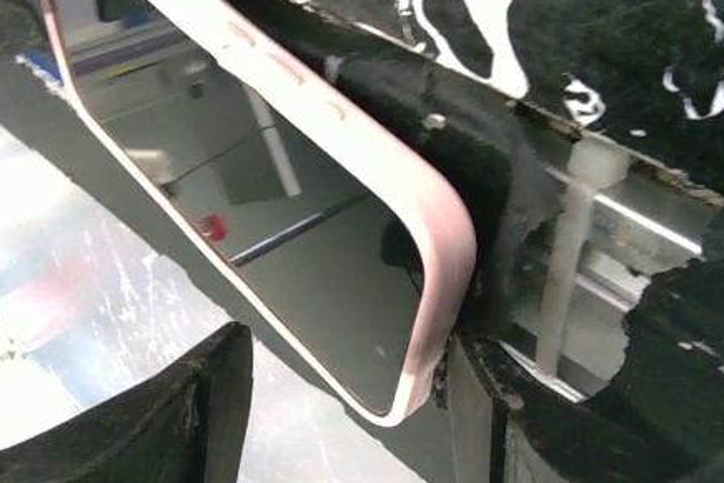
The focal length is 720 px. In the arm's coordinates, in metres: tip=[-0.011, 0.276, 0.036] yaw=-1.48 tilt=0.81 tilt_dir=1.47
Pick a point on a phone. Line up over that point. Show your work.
Phone: at (312, 205)
Where the gripper would land: (372, 320)
Offset right in the picture ≈ -0.018 m
Offset up in the picture ≈ 0.020 m
Picture right, in the arm's axes = (cos(yaw), sin(yaw)) = (cos(-1.48), sin(-1.48)) = (0.091, -0.996)
Picture up, in the arm's axes = (-sin(yaw), cos(yaw)) = (0.996, 0.091)
Move = offset right × picture right + offset up × picture up = -0.018 × (0.091, -0.996) + 0.020 × (0.996, 0.091) = (0.018, 0.020) m
Goal = tip + move = (-0.011, 0.276) + (0.018, 0.020) = (0.007, 0.296) m
Distance to move = √(0.018² + 0.020²) = 0.027 m
Lined up to begin with (within 0.02 m)? 0.027 ≥ 0.02, so no
